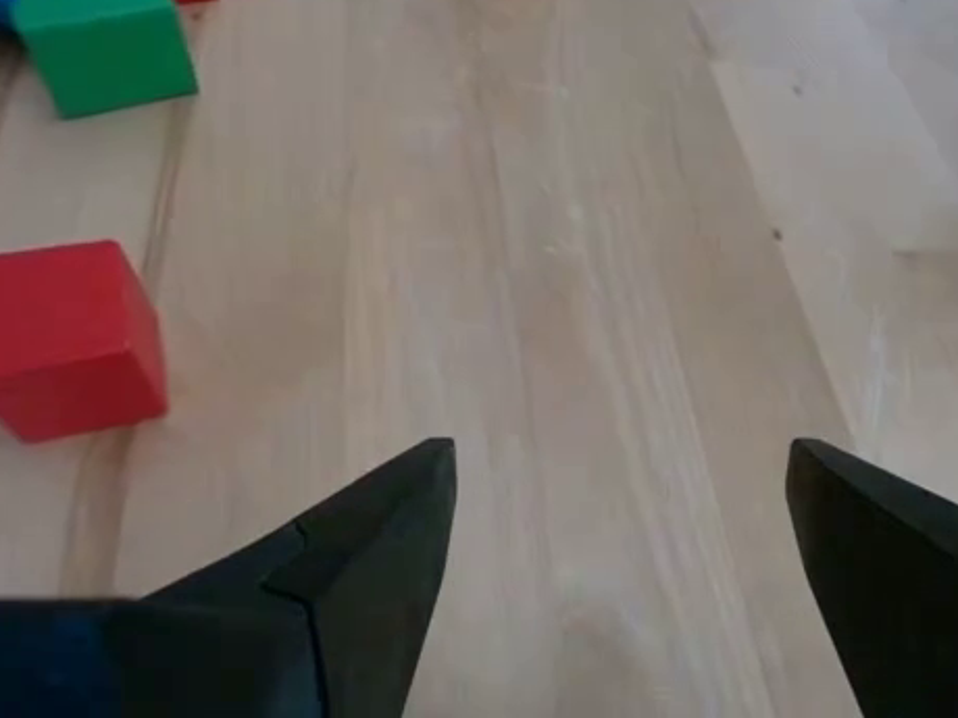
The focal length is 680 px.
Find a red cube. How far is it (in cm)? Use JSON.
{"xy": [57, 342], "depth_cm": 13.2}
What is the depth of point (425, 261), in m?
0.20
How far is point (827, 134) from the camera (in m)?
0.27
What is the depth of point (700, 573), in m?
0.17
